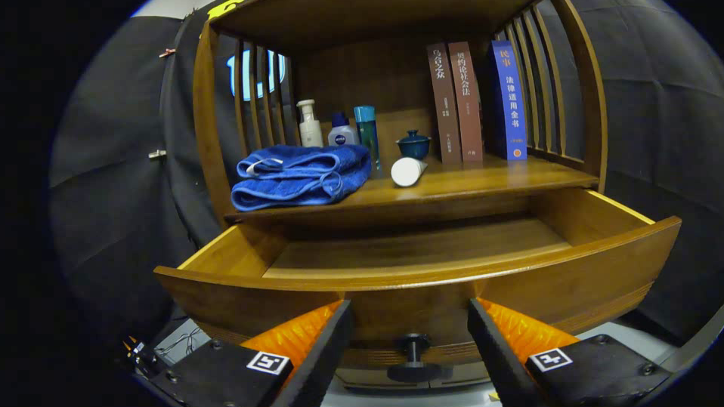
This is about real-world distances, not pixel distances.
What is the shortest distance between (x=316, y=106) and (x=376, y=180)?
13.82 inches

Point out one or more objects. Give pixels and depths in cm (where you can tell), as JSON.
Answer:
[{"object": "folded blue towel", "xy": [298, 176], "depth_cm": 30.0}, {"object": "drawer", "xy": [419, 285], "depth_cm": 12.7}, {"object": "pale floor", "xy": [404, 406]}, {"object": "small dark lidded pot", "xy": [414, 144], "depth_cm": 46.4}]

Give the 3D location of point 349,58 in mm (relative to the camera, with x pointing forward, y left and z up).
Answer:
(524, 51, 417)

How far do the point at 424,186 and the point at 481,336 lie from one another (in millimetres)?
227

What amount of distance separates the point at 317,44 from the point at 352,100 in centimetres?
20.1

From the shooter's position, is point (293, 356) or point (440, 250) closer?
point (293, 356)

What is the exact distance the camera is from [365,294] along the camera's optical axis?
13.4cm

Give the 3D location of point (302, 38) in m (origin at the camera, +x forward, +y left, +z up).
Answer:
(0.424, 0.158, 0.420)

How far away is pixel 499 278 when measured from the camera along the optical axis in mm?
117

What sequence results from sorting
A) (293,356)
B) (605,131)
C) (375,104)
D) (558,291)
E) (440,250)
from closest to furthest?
(293,356), (558,291), (605,131), (440,250), (375,104)

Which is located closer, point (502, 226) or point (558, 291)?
point (558, 291)

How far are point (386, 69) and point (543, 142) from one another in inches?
16.06

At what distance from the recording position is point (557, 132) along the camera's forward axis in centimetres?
28.9

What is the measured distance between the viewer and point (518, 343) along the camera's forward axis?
71 mm

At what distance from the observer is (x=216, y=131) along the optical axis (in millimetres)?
300

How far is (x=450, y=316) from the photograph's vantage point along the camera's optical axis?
0.13 metres

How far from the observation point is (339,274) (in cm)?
33.2

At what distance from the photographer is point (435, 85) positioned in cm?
38.1
